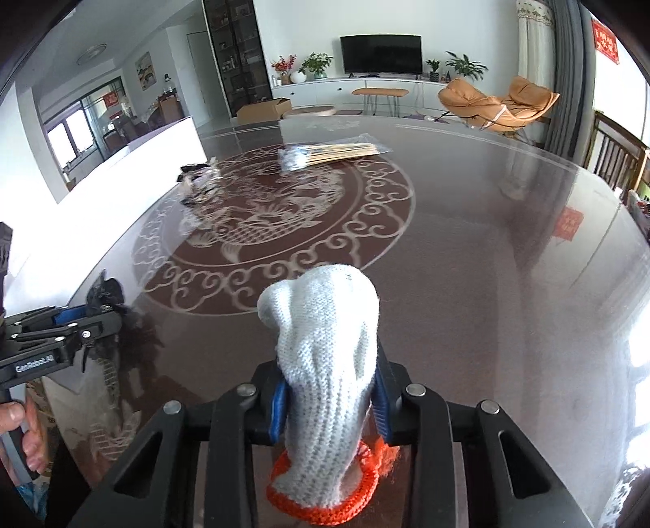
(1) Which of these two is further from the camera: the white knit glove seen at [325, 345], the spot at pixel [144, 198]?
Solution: The spot at pixel [144, 198] is the farther one.
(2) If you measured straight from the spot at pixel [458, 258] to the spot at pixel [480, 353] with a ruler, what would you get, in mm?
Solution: They're about 80 mm apart.
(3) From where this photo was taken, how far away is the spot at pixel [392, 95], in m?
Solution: Roughly 1.708 m.
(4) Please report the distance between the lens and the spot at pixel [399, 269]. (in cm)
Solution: I'd estimate 17.6 cm.
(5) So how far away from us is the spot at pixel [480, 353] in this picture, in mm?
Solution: Around 126 mm.
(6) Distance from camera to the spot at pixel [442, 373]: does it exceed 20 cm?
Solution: no
